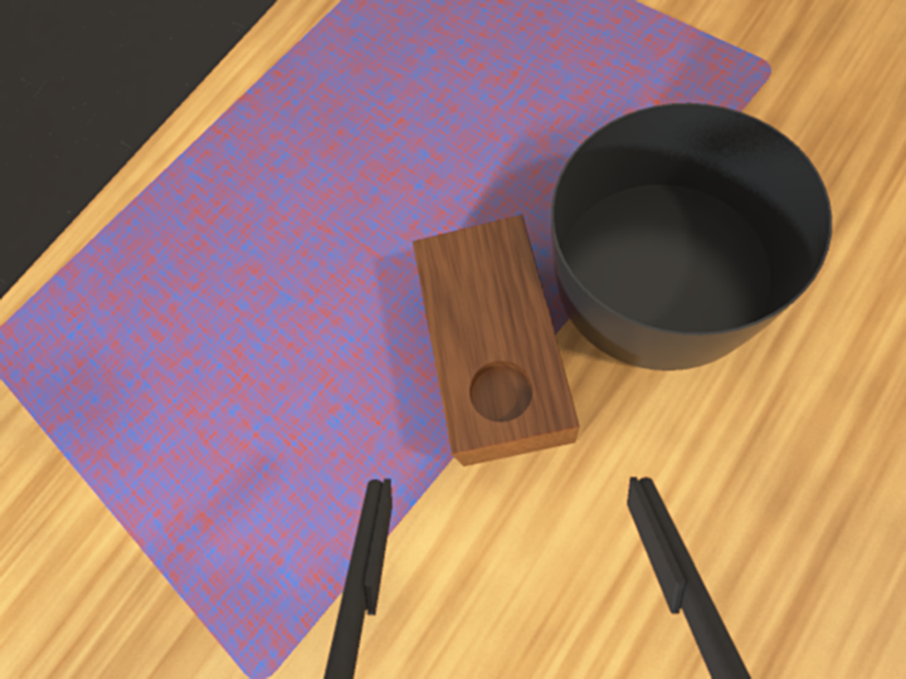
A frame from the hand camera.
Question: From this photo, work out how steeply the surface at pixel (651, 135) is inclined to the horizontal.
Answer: about 88°

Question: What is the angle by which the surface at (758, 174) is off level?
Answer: about 87°

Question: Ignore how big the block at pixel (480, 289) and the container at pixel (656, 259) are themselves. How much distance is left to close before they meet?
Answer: about 0.8 cm

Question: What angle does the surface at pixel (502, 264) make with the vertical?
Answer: about 90°

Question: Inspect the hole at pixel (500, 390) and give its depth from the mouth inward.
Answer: about 0.8 cm

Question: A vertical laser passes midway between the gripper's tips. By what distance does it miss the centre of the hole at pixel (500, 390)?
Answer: about 4.5 cm

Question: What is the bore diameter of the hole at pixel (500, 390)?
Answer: about 2.6 cm

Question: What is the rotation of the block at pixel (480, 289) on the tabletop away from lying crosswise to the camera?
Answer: about 79°

